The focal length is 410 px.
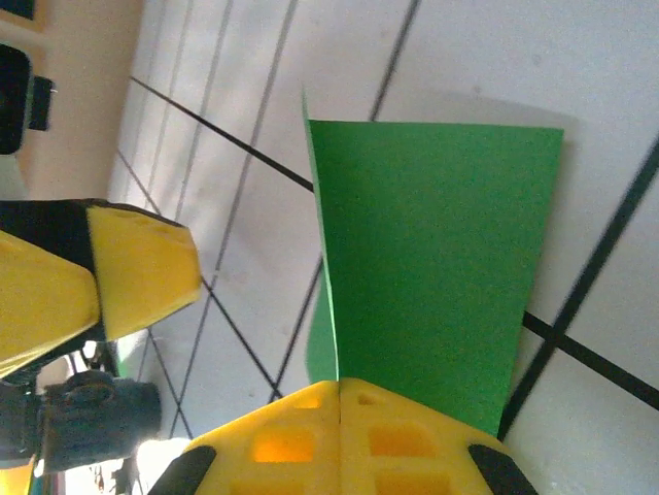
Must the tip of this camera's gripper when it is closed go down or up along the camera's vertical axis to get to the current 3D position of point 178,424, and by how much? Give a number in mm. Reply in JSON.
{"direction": "down", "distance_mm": 96}

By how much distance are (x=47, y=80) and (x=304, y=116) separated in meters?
0.110

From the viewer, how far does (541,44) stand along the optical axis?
0.116 meters

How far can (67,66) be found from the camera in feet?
1.813

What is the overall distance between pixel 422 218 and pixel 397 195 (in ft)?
0.038

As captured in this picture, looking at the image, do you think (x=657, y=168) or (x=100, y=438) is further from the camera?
(x=100, y=438)

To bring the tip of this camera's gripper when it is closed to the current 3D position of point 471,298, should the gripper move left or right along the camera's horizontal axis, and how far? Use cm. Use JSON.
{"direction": "right", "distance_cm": 4.0}

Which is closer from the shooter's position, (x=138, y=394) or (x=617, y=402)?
(x=617, y=402)

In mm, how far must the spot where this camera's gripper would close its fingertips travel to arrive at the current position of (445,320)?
48

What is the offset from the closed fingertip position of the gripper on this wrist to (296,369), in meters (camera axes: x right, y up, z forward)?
(-0.018, -0.022, 0.102)

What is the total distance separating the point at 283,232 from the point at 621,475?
0.539ft

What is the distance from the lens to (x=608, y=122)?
0.332ft

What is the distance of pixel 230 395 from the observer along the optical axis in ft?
0.805

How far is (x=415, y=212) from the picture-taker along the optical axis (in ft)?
0.429

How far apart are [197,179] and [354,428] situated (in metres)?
0.286

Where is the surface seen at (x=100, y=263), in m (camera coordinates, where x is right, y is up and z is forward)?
(-0.094, -0.005, 0.166)

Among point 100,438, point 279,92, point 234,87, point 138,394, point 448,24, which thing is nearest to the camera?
point 448,24

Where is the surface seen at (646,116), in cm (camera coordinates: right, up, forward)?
(7.5, 3.2, 9.5)

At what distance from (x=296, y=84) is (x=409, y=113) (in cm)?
8.8

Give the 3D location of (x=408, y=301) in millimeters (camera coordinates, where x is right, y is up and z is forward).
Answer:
(25, -16, 131)

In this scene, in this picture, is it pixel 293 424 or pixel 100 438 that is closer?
pixel 293 424

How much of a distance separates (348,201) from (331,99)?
0.240 feet

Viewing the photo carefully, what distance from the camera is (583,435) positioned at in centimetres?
10.0

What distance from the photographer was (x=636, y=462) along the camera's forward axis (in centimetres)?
9.1

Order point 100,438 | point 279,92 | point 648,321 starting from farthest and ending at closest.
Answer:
1. point 100,438
2. point 279,92
3. point 648,321

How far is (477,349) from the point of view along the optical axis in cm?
11.9

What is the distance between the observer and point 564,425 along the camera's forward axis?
0.103 meters
